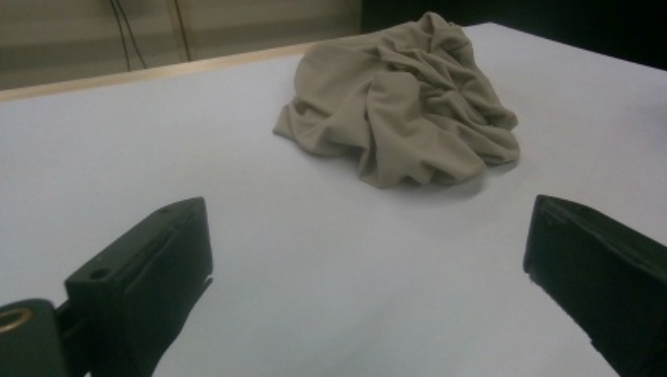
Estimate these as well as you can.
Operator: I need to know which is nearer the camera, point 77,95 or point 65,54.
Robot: I'd say point 77,95.
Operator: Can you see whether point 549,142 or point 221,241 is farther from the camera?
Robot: I think point 549,142.
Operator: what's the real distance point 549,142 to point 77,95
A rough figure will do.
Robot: That's roughly 46 cm.
